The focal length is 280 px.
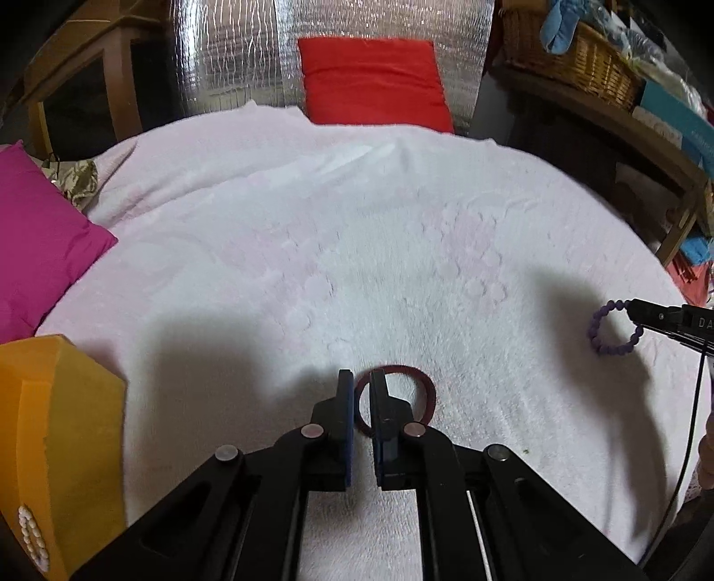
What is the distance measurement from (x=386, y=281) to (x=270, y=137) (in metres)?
0.342

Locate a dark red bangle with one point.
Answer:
(423, 393)

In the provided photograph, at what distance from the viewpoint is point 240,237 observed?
0.233 metres

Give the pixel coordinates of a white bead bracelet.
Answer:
(31, 536)

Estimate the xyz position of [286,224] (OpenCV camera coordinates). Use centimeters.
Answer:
(-6.6, -7.8, 24.4)

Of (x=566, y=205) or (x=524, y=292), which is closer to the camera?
(x=524, y=292)

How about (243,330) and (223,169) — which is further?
(223,169)

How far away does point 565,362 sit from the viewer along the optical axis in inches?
6.18

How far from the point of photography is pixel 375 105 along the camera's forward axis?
542 millimetres

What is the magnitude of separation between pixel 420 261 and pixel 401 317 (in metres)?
0.059

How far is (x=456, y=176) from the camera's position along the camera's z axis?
0.336m

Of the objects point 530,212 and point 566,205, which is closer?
point 530,212

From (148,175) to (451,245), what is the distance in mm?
446

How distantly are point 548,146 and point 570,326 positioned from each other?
1.040m

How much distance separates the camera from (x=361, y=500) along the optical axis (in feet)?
0.363

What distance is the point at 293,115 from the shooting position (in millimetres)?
410

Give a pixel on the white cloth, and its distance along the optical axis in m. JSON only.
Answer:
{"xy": [358, 251], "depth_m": 0.220}

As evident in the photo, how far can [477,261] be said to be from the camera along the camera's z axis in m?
0.219

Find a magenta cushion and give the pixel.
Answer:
[39, 241]

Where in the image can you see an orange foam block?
[58, 430]

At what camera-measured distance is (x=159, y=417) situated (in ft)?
0.410

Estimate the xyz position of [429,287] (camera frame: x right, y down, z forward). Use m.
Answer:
(0.055, -0.015, 0.199)

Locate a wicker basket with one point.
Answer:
(575,62)
